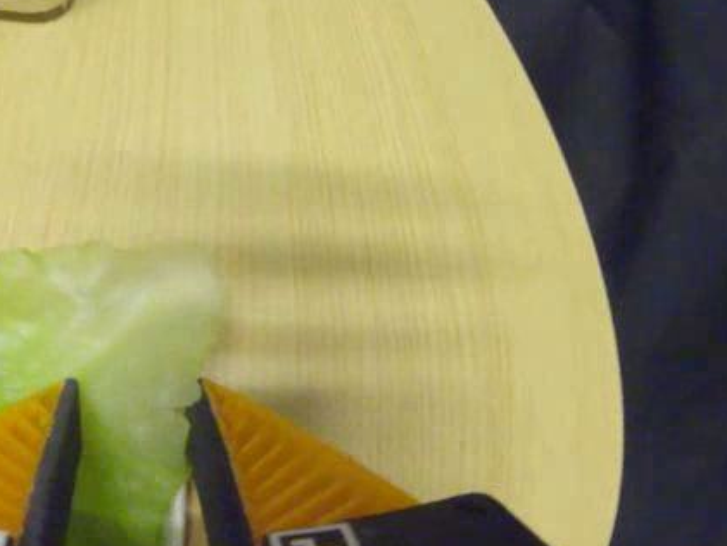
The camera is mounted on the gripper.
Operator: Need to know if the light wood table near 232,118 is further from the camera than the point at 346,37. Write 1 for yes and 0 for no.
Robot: 0
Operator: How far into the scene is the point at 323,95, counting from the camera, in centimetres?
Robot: Around 22.3 cm.
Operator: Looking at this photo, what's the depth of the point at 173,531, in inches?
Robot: Close to 5.3 in.
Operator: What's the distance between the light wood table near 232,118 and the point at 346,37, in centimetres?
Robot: It comes to 8.5 cm.
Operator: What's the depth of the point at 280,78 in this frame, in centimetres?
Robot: 22.0 cm, roughly.
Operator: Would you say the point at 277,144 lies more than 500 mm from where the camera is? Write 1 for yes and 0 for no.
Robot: 0
